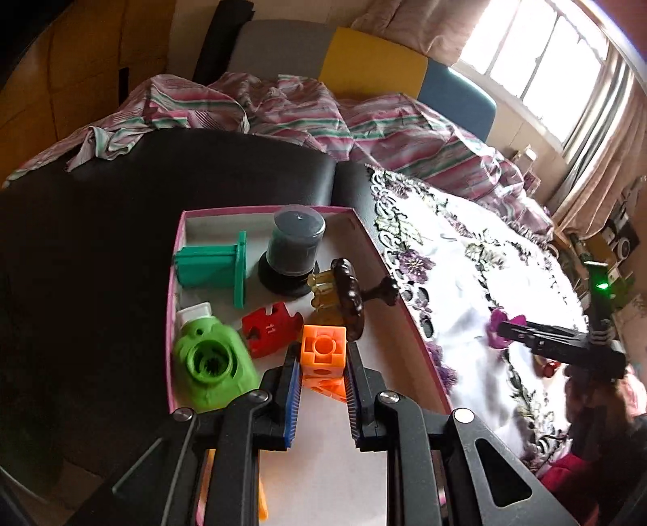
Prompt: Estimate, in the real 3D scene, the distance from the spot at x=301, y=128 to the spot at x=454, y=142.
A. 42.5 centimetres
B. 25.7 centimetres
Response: A. 42.5 centimetres

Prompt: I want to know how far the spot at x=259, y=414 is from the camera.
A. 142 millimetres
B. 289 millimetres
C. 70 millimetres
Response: C. 70 millimetres

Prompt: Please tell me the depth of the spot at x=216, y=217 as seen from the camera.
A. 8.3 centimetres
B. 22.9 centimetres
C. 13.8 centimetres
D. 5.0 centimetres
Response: B. 22.9 centimetres

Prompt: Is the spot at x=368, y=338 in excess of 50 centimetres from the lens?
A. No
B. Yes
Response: A. No

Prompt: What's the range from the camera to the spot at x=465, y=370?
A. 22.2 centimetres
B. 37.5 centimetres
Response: A. 22.2 centimetres

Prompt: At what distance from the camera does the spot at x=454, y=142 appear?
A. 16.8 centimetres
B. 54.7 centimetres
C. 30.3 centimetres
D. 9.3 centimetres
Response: B. 54.7 centimetres

